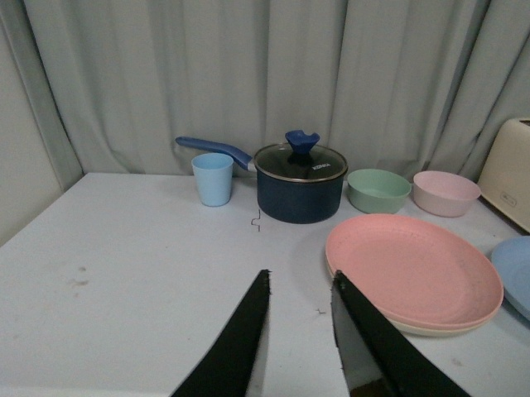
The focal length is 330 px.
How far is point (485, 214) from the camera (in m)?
0.620
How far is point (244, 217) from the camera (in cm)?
59.4
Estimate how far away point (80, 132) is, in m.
0.660
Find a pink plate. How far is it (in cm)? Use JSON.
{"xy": [433, 284], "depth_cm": 44.4}
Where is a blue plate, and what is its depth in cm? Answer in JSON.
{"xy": [510, 255], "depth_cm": 49.3}
